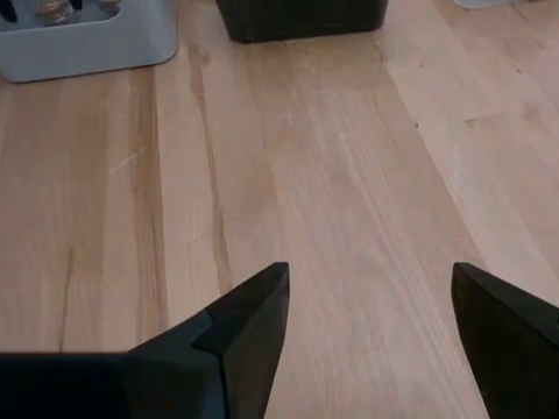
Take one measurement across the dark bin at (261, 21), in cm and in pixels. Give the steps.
Physical size ≈ 17.1 cm
Edge pixels: (224, 21), (382, 21)
Apparent size = 382 - 224 = 158 px
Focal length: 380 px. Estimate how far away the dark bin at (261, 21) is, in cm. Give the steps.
Distance from the camera = focal length * physical size / apparent size = 380 * 17.1 / 158 = 41.1 cm
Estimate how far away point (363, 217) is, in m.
0.304
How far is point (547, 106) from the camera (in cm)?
36.5
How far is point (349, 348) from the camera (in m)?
0.254
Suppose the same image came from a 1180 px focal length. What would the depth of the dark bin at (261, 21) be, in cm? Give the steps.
Distance from the camera = focal length * physical size / apparent size = 1180 * 17.1 / 158 = 127.7 cm
